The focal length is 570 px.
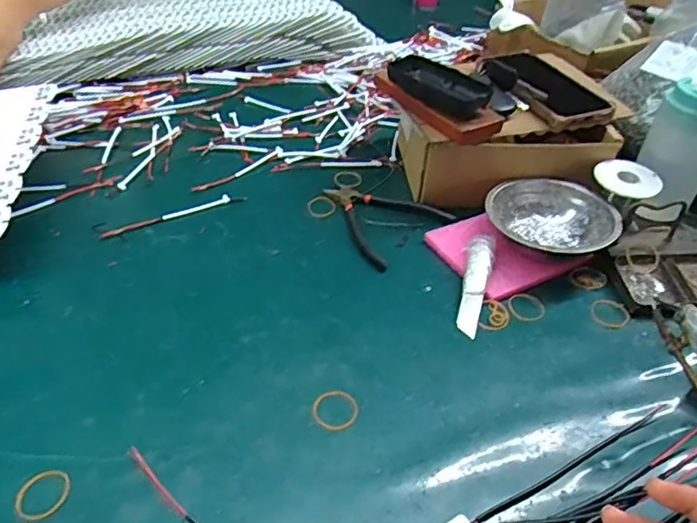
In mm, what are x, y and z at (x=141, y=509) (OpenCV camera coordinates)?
(-136, 163, 367)

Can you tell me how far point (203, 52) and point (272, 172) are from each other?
299mm

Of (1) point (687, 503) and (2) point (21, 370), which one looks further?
(2) point (21, 370)

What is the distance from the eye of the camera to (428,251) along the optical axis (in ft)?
1.98

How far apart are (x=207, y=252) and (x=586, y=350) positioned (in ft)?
1.19

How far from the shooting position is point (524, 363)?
1.585 ft

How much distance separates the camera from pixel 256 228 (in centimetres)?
61.2

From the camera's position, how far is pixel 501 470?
40.1 centimetres

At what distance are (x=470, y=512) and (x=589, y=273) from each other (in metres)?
0.30

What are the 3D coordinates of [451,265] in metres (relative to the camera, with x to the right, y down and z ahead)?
(0.104, 0.005, 0.575)

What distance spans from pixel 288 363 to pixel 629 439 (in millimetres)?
269

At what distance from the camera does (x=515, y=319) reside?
522mm

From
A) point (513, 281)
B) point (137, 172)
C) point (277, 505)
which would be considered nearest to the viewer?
point (277, 505)

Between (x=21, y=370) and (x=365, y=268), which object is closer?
(x=21, y=370)

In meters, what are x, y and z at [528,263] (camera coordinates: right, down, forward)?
(0.175, 0.002, 0.555)

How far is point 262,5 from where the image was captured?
3.033 feet

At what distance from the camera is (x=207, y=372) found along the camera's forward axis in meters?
0.46

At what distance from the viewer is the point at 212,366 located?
0.46 meters

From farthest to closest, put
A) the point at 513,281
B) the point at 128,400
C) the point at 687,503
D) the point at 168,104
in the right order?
the point at 168,104, the point at 513,281, the point at 128,400, the point at 687,503

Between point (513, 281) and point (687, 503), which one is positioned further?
point (513, 281)

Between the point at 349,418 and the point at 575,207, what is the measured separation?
0.35 metres

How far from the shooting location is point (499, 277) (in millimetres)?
548

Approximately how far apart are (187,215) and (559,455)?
16.99 inches
